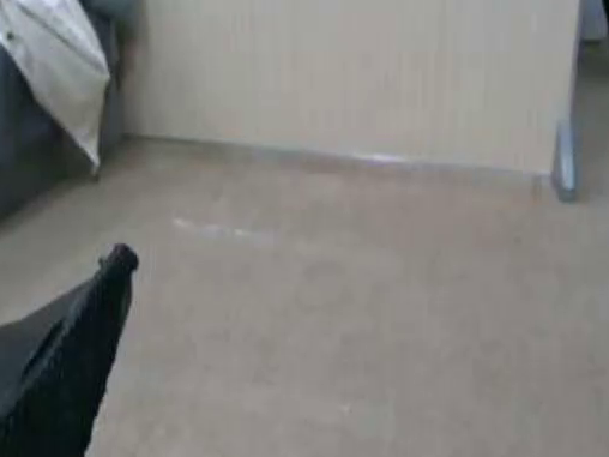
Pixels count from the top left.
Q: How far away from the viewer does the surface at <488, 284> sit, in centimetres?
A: Approx. 99.7 cm
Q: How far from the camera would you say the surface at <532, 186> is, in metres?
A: Approx. 1.329 m
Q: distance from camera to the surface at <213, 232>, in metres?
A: Approx. 1.191 m
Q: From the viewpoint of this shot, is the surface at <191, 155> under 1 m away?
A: No
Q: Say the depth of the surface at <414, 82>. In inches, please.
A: Approx. 55.0 in
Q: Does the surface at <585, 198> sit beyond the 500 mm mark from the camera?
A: Yes
